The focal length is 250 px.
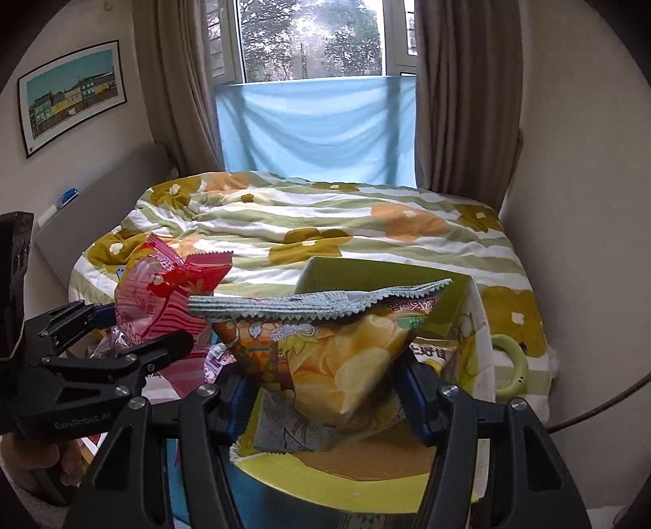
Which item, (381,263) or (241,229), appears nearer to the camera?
(381,263)

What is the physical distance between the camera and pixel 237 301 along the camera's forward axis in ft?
0.287

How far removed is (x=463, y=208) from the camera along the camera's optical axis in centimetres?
95.9

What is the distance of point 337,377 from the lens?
3.09 inches

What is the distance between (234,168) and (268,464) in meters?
1.660

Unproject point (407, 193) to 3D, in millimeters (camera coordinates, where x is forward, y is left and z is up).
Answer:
(1068, -374, 384)

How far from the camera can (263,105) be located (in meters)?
1.163

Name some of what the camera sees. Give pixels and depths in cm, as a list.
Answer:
- chip bag (334, 350): 8.5 cm
- yellow-green cardboard box (476, 326): 26.8 cm

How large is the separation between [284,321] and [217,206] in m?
1.141

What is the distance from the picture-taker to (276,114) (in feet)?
3.922

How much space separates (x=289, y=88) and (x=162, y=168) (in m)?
0.915

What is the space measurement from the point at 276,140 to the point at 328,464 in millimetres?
1513

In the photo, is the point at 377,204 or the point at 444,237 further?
the point at 377,204

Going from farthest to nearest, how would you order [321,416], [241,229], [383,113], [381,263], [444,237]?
1. [383,113]
2. [241,229]
3. [444,237]
4. [381,263]
5. [321,416]

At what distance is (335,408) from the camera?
0.073 metres

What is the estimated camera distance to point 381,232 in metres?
0.853

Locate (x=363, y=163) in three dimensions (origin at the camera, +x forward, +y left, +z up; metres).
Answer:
(1.308, -0.208, 0.640)

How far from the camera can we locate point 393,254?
0.776m
